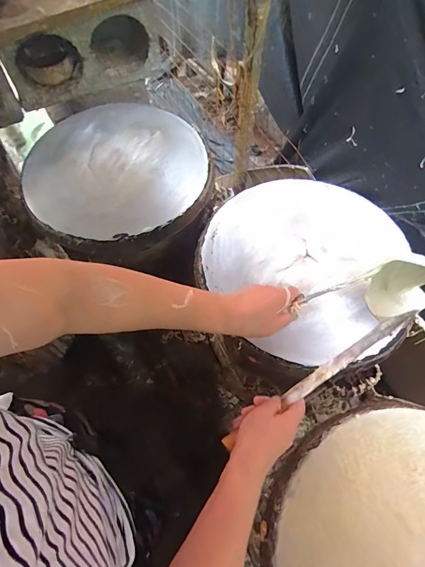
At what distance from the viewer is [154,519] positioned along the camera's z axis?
30.91 inches

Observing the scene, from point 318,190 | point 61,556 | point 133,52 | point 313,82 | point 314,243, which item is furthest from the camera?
point 313,82

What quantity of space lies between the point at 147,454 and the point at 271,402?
0.92 meters

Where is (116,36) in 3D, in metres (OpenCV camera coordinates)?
(-0.234, -0.599, 0.857)

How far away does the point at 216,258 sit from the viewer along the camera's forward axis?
62.2cm

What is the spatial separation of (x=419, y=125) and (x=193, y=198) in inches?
33.18

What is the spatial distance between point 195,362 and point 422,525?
101.1 centimetres

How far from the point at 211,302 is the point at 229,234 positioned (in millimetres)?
239

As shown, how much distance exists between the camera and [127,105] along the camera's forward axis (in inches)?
32.18

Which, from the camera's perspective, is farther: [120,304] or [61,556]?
[120,304]

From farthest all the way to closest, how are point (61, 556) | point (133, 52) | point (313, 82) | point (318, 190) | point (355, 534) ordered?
point (313, 82)
point (133, 52)
point (318, 190)
point (355, 534)
point (61, 556)

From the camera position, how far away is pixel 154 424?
1.29 meters

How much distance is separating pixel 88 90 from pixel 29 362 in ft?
2.24

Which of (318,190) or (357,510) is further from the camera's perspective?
(318,190)

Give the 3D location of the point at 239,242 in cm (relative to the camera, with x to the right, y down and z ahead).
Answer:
(4.9, -7.4, 63.1)

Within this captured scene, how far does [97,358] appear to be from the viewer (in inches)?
53.55

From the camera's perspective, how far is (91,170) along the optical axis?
2.343 ft

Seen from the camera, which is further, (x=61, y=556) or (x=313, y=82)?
(x=313, y=82)

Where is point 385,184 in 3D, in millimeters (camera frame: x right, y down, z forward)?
(613, -350, 1247)

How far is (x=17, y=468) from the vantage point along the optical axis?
0.27 meters

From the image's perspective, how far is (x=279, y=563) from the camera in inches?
16.96

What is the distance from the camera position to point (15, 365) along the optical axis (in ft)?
2.62

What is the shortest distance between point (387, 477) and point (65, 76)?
1035 mm
